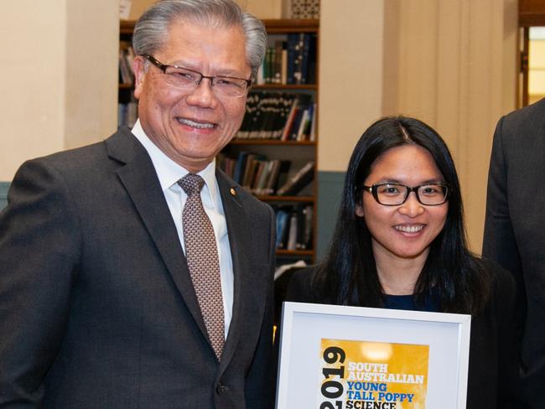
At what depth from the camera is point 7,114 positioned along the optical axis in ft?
12.4

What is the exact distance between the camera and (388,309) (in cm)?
202

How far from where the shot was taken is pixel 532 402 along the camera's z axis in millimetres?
2119

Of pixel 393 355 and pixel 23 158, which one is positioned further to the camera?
pixel 23 158

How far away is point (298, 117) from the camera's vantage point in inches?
316

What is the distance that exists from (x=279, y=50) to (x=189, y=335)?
253 inches

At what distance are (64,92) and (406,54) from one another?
4.30 meters

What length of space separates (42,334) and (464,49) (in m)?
6.17

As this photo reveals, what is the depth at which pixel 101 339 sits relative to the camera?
6.00ft

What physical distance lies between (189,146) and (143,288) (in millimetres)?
362

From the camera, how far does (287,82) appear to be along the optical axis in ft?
26.6

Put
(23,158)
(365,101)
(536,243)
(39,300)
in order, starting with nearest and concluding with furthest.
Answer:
(39,300), (536,243), (23,158), (365,101)

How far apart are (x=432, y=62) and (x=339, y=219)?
533 centimetres

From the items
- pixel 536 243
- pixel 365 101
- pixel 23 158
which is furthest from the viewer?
pixel 365 101

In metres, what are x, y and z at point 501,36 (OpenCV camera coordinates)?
(1.96, -1.44, 7.30)

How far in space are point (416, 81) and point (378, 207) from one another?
17.8 feet

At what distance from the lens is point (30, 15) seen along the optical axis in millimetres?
3695

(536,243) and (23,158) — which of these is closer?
(536,243)

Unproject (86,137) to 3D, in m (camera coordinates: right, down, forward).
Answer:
(-0.85, -0.31, 3.92)

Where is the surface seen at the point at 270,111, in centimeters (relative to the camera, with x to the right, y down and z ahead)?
(-2, -88, 809)

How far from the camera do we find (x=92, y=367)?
6.00ft

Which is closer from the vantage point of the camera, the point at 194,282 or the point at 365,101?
the point at 194,282

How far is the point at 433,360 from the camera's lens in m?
2.03
